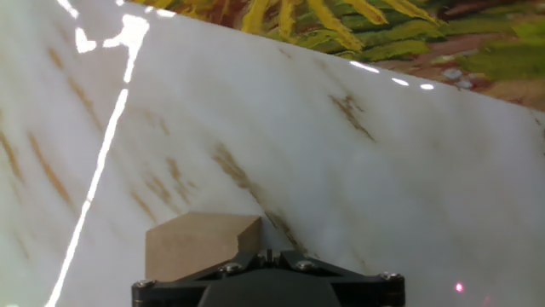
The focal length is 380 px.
From the lens, the spot at pixel x=123, y=239 is about 12.0 inches away.
In this photo, of the spot at pixel x=410, y=269 and the spot at pixel x=43, y=194, the one closer to the camera is the spot at pixel x=410, y=269.
Of the two, the spot at pixel x=420, y=20 and the spot at pixel x=37, y=121, the one nearest the camera is the spot at pixel x=420, y=20.
In camera coordinates, the spot at pixel x=530, y=199 has a depth of 9.9 inches.
Along the camera's viewing axis, the spot at pixel x=513, y=155 is 10.0 inches out.
A straight line from the spot at pixel x=530, y=199 to the spot at pixel x=410, y=269 would be 3.5 inches long.
As the crow flies, the spot at pixel x=123, y=239 to the spot at pixel x=513, y=155 is 11.3 inches.
Measured point to point, the spot at pixel x=43, y=194 and the spot at pixel x=37, y=121 are 2.4 inches apart.
